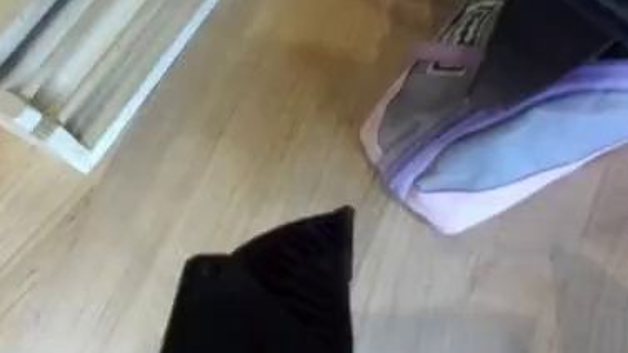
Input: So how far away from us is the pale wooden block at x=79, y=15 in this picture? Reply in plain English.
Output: The depth is 299 millimeters.
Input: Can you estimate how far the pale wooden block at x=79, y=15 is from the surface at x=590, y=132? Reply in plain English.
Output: Best guess: 235 millimeters.
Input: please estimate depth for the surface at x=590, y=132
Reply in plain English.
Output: It's roughly 220 millimeters from the lens.
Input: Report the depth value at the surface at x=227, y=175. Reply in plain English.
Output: It's roughly 307 millimeters from the lens.
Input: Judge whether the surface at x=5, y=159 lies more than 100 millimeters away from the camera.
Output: Yes.
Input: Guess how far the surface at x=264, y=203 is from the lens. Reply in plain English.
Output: I'd estimate 301 millimeters.
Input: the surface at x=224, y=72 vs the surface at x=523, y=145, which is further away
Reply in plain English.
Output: The surface at x=224, y=72 is more distant.
